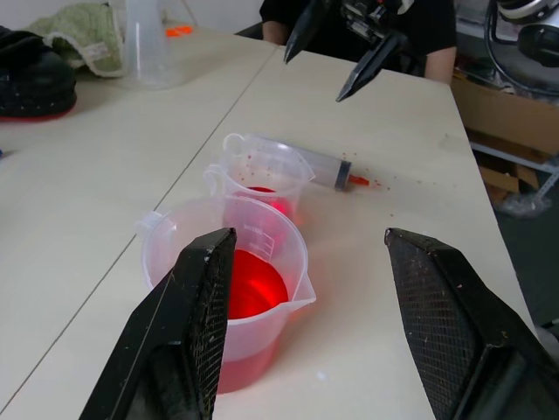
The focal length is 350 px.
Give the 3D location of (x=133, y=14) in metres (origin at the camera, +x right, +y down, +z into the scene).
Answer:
(-0.209, -0.284, 0.486)

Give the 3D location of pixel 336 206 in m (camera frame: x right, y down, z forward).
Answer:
(0.067, -0.006, 0.398)

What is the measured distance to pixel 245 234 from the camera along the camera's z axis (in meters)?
0.258

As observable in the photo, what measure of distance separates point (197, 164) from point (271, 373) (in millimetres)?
258

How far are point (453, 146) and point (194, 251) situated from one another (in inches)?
22.55

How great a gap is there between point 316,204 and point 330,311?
5.41 inches

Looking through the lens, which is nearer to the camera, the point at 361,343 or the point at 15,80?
the point at 361,343

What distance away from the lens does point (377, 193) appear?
16.82 inches

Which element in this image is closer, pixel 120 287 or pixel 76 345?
pixel 76 345

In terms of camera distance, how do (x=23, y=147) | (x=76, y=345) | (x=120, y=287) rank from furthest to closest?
(x=23, y=147) > (x=120, y=287) > (x=76, y=345)

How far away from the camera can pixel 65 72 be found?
44.9cm

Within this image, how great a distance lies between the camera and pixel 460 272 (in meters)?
0.070

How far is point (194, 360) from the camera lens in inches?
2.46

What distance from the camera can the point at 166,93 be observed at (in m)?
0.537

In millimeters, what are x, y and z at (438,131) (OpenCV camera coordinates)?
(272, -138, 579)

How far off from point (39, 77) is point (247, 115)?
0.886 ft

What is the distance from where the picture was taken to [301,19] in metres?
0.308

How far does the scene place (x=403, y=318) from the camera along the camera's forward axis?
0.300 feet

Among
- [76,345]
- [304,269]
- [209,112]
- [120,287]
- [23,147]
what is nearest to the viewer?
[304,269]

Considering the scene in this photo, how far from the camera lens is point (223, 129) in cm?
48.4

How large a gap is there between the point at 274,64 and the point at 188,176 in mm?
400

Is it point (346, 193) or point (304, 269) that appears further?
point (346, 193)
